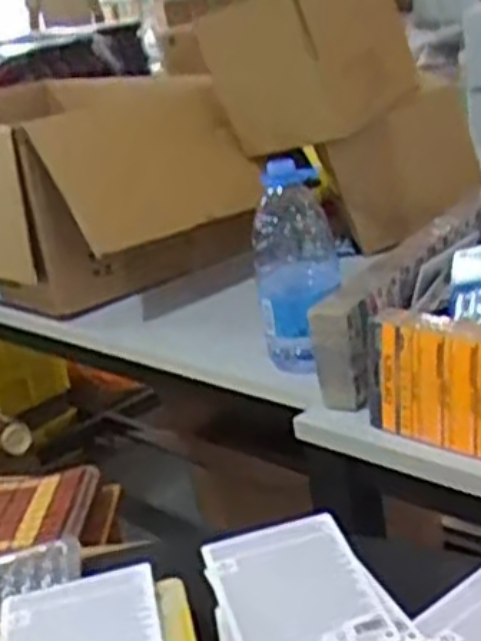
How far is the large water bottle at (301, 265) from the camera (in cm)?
114.4
